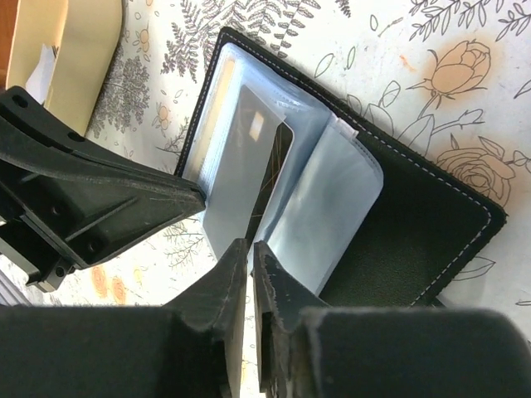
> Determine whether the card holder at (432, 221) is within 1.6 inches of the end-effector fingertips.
No.
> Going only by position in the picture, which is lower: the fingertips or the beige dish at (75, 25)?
In the picture, the fingertips appear lower than the beige dish at (75, 25).
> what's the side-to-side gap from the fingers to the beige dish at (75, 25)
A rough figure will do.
5 inches left, approximately.
